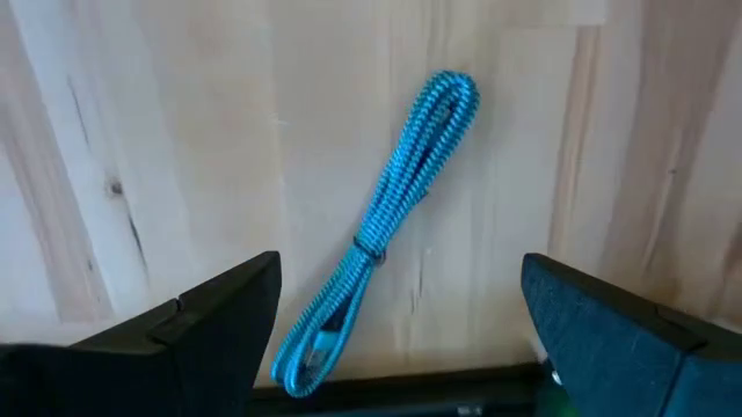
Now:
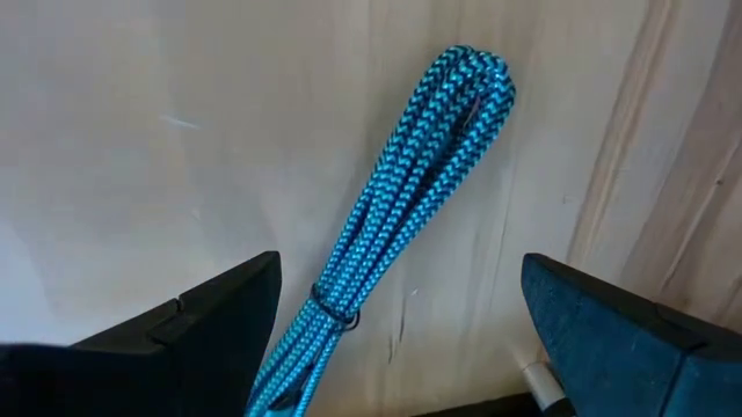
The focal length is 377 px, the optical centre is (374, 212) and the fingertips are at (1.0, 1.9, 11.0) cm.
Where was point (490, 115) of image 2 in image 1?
[462, 111]
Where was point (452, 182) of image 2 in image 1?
[439, 159]
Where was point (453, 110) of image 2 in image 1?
[436, 114]
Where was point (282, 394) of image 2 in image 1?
[331, 316]
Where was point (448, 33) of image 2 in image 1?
[438, 59]
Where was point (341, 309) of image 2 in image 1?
[372, 248]
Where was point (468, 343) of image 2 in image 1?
[476, 306]
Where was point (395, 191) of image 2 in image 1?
[404, 167]
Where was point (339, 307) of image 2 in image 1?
[370, 246]
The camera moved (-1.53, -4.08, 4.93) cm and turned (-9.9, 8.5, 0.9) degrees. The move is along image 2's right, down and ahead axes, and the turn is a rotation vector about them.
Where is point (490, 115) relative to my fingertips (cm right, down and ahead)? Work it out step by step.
Same point in image 1: (462, 111)
Lens distortion: small
With the camera's turn undone = (462, 111) rotated by (9.9, -8.5, -0.9) degrees = (406, 39)
Parallax in x = 406 - 490 = -84 px
Pixels from centre = 406 - 374 = 32 px
Depth = (focal length * move right - pixels from centre * move ahead) / parallax = (377 * (-1.53) - 32 * 4.93) / (-84) = (-576.81 - 157.76) / (-84) = -734.57 / (-84) = 8.7 cm
Right of the camera = (x - centre x) * depth / focal length = (490 - 374) * 8.7 / 377 = 2.7 cm
Down from the camera = (y - centre y) * depth / focal length = (115 - 212) * 8.7 / 377 = -2.2 cm
Offset = (right, down, depth) - fingertips = (2.7, -2.2, 8.7) - (1.0, 1.9, 11.0) = (1.7, -4.1, -2.3) cm
If I closed now, would that point be between the fingertips? no
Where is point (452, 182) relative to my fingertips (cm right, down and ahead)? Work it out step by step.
Same point in image 1: (439, 159)
Lens distortion: small
With the camera's turn undone = (439, 159) rotated by (9.9, -8.5, -0.9) degrees = (382, 91)
Parallax in y = 91 - 182 = -91 px
Pixels from centre = 91 - 212 = -121 px
Depth = (focal length * move down - pixels from centre * move ahead) / parallax = (377 * (-4.08) - (-121) * 4.93) / (-91) = (-1538.16 - (-596.53)) / (-91) = -941.63 / (-91) = 10.3 cm
Right of the camera = (x - centre x) * depth / focal length = (452 - 374) * 10.3 / 377 = 2.1 cm
Down from the camera = (y - centre y) * depth / focal length = (182 - 212) * 10.3 / 377 = -0.8 cm
Offset = (right, down, depth) - fingertips = (2.1, -0.8, 10.3) - (1.0, 1.9, 11.0) = (1.1, -2.7, -0.7) cm
If I closed now, would that point be between the fingertips? no
